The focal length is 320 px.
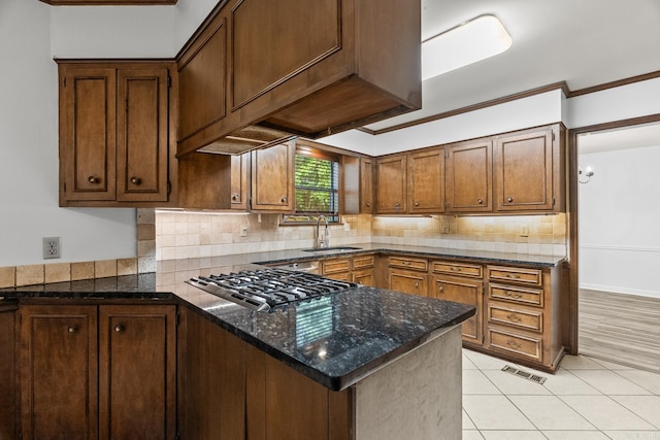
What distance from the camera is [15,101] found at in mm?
1921

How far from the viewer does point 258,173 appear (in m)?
3.16

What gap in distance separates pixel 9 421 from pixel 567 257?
14.7 ft

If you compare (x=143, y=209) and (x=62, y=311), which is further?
(x=143, y=209)

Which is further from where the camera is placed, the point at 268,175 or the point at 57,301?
the point at 268,175

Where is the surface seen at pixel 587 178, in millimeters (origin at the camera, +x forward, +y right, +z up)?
(6137, 4928, 790)

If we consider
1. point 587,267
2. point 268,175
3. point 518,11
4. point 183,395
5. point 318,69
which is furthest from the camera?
point 587,267

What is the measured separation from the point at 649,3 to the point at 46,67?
380cm

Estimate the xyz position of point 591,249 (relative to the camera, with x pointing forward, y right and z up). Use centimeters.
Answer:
(612, 499, -57)

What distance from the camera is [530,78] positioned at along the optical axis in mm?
3012

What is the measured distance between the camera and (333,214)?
14.7 feet

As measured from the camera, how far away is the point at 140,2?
2020 millimetres

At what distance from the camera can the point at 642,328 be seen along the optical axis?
3930 mm

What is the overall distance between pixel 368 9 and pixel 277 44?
15.2 inches

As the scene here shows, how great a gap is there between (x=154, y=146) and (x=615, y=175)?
7400 mm

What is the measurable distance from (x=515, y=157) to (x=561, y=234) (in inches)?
36.9

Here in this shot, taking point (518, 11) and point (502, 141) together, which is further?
point (502, 141)

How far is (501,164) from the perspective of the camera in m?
3.42

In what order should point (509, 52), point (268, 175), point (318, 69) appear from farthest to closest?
point (268, 175) > point (509, 52) > point (318, 69)

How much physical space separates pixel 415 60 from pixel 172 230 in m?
2.53

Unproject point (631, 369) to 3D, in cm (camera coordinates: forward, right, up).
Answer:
(292, 275, -136)

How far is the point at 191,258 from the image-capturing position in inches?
118

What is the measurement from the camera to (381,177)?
4.61 metres
